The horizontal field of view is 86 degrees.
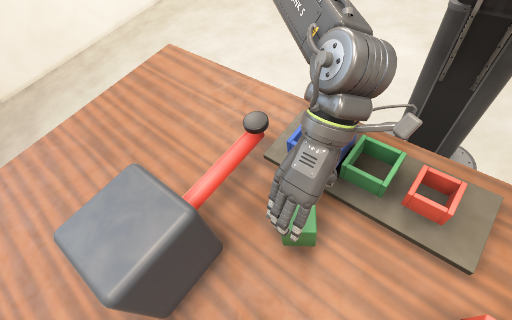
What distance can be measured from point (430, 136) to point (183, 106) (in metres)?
0.92

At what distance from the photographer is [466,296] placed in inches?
16.68

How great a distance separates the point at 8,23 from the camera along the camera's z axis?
2147 millimetres

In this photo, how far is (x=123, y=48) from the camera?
2.54 meters

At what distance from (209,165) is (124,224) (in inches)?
11.03

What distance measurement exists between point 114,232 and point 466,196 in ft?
1.92

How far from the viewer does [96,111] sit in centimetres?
81.4

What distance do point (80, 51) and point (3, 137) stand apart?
104.9 cm

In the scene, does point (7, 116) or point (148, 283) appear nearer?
point (148, 283)

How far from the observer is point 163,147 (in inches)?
27.28

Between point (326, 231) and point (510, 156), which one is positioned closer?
point (326, 231)

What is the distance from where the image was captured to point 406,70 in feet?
6.01

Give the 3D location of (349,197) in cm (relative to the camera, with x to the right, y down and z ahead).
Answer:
(17.9, 7.2, 52.6)

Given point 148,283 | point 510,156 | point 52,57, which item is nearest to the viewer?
point 148,283

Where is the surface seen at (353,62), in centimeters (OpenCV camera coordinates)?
(9.1, -9.1, 25.7)

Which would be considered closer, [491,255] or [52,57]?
[491,255]

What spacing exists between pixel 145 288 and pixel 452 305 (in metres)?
0.45

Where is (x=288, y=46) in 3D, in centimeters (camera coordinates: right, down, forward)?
(25.8, -90.1, 217.7)

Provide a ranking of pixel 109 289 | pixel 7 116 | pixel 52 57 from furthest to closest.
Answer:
pixel 52 57 → pixel 7 116 → pixel 109 289

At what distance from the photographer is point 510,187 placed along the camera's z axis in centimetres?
50.7

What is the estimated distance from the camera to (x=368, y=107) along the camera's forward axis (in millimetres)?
299

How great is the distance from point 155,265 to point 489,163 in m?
1.66

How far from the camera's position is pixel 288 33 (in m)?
2.28
